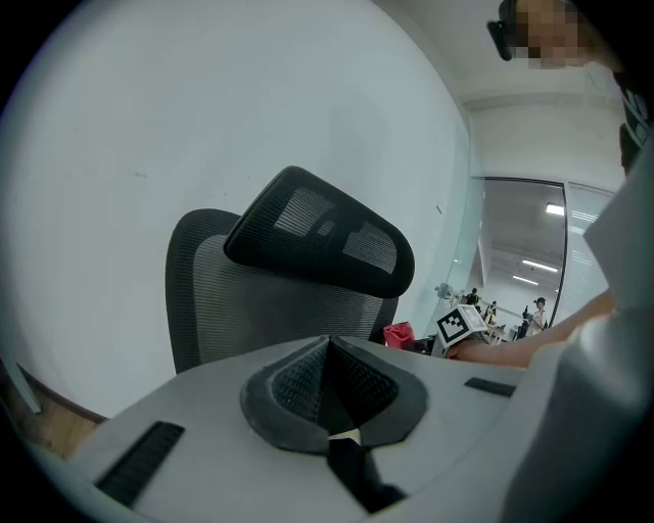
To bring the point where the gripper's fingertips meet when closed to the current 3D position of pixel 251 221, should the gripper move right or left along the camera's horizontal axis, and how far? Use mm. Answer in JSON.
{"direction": "left", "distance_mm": 92}

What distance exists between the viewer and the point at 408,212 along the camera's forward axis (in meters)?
0.559

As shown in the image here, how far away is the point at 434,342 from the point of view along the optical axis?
0.257m

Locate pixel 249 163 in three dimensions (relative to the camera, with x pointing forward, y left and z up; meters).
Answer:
(0.266, 0.160, 0.199)

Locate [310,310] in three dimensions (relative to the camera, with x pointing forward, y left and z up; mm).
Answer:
(289, 34, -95)

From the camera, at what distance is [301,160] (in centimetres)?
31.8

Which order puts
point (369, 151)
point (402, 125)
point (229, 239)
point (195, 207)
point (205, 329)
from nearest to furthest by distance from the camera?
point (229, 239) < point (205, 329) < point (195, 207) < point (369, 151) < point (402, 125)

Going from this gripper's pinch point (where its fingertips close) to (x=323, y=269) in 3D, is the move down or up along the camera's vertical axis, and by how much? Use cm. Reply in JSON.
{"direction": "up", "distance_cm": 3.8}

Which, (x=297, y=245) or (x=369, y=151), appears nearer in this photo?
(x=297, y=245)

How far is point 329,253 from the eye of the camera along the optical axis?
0.267 m

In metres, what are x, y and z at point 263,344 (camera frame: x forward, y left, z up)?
(0.237, 0.112, -0.147)

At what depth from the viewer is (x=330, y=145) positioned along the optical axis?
0.343 meters

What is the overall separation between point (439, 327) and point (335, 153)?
1.547 feet

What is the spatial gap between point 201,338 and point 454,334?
434 millimetres

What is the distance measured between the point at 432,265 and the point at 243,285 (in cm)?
91.5

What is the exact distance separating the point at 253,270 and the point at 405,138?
0.700 meters

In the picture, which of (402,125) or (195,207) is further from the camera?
(402,125)

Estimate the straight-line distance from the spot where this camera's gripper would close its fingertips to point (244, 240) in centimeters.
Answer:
14.2

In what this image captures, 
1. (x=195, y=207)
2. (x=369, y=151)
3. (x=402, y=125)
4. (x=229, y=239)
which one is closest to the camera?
(x=229, y=239)

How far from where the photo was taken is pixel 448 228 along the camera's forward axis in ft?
2.689

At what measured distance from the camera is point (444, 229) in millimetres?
782

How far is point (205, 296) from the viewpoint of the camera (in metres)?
0.201

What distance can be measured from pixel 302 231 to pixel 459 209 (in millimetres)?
1248

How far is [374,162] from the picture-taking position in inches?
16.70

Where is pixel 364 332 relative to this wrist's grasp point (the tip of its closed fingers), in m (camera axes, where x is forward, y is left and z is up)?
(0.258, -0.085, -0.131)

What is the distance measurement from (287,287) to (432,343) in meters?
0.320
